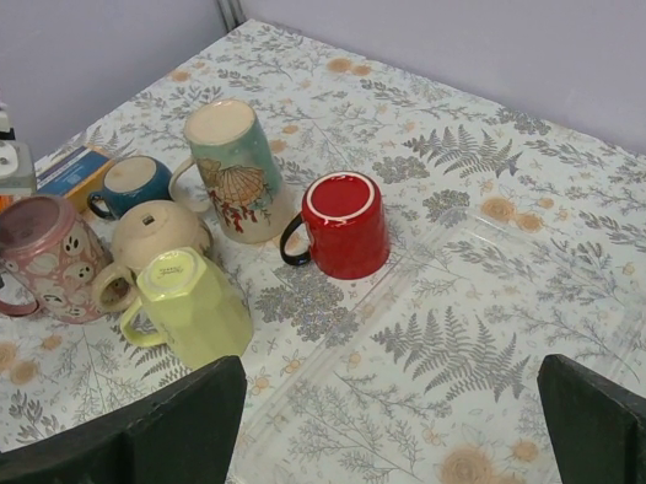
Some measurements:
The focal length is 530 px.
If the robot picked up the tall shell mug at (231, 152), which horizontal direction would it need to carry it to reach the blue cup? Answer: left
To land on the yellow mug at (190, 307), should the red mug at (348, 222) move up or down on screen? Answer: down
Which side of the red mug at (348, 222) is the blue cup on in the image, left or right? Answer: left
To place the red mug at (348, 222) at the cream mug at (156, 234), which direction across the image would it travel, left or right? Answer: left
